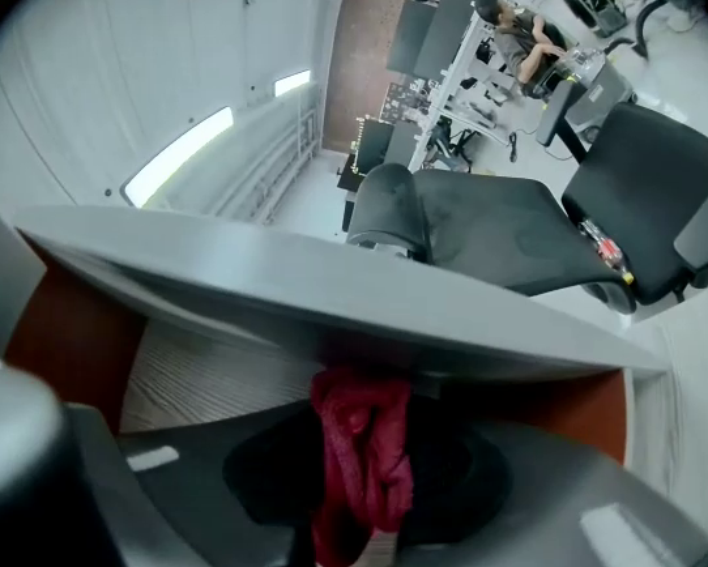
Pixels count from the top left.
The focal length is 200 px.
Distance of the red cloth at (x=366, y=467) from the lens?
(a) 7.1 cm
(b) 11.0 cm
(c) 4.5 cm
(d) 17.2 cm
a
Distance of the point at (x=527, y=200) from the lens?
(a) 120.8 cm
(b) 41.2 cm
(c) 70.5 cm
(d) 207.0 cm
b
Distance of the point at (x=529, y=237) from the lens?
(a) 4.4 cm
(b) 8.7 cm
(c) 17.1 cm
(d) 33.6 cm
d
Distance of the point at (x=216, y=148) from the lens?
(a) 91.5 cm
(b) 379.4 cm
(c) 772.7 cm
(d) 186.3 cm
d
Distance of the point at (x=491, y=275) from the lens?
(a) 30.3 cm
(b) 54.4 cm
a
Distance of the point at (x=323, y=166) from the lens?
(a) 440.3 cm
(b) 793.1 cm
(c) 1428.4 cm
a
